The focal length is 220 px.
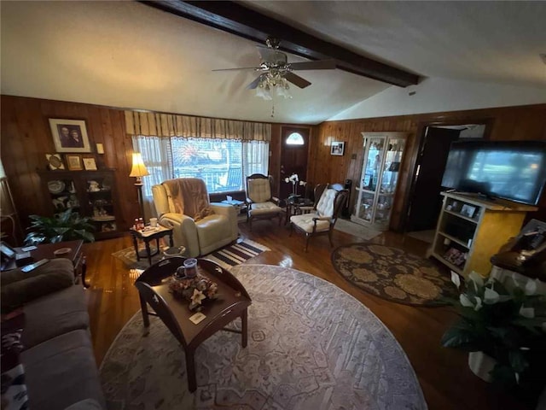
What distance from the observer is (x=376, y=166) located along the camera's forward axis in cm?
411

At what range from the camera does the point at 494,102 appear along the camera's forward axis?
273cm

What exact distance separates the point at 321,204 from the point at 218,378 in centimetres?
272

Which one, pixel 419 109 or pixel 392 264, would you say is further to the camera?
pixel 419 109

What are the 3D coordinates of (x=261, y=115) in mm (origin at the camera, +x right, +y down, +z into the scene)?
(-226, -1751, 4258)

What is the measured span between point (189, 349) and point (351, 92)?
4214 mm

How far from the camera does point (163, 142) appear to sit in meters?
3.63

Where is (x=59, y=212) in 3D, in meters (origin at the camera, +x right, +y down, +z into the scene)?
(-2.98, 0.10, 3.02)

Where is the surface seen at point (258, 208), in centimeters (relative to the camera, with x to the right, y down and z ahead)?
(-25, 7, 380)

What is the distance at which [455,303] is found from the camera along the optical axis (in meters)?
1.52

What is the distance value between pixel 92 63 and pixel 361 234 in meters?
4.28

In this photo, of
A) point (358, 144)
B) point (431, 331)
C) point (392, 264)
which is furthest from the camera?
point (358, 144)

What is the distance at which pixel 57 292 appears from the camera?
5.01 feet

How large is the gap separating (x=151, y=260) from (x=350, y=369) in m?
2.46

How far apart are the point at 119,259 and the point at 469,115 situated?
16.6 feet

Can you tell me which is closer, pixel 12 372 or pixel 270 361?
pixel 12 372

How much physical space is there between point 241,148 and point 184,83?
1773 mm

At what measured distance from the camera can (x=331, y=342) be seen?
5.70 feet

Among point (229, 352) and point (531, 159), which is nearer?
point (229, 352)

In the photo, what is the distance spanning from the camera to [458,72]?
245 centimetres

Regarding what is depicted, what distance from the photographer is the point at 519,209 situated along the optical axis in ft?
7.25

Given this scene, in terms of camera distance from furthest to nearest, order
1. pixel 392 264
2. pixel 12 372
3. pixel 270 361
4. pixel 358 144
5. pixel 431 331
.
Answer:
pixel 358 144 → pixel 392 264 → pixel 431 331 → pixel 270 361 → pixel 12 372

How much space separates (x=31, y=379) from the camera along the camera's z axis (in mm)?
989
